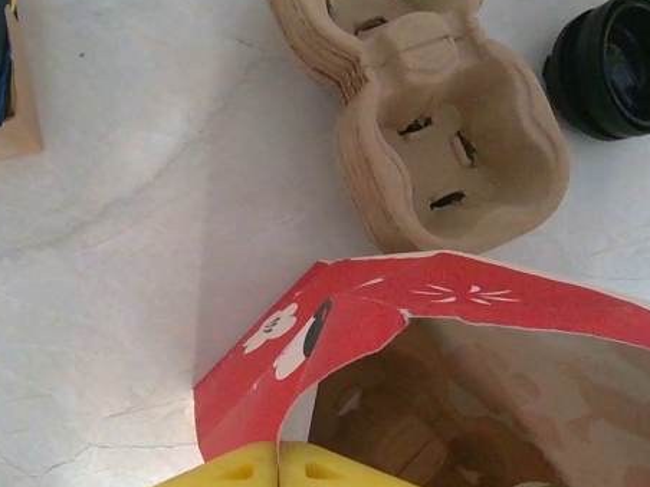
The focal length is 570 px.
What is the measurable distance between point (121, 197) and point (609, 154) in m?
0.337

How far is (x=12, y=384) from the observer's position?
29.7 centimetres

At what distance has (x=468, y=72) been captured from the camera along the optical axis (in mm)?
311

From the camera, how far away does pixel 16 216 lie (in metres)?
0.307

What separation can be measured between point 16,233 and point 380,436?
0.769ft

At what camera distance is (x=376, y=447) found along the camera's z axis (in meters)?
0.310

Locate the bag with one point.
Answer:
(469, 298)

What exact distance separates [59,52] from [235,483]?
12.79 inches

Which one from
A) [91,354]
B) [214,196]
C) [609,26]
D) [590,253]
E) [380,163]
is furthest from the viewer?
[590,253]

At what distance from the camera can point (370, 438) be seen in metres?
0.313

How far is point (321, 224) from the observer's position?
0.357 metres

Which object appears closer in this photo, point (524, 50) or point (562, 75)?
point (562, 75)

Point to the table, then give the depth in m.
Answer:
[38,272], 0.307 m

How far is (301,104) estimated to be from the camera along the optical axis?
1.189 ft

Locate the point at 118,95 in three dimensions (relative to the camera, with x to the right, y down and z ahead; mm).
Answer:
(-124, -89, 331)

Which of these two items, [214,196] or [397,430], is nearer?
[397,430]

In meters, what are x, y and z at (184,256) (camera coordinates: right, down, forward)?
(-0.084, 0.008, 0.331)

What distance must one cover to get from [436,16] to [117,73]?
186 millimetres

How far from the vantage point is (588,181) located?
0.414m
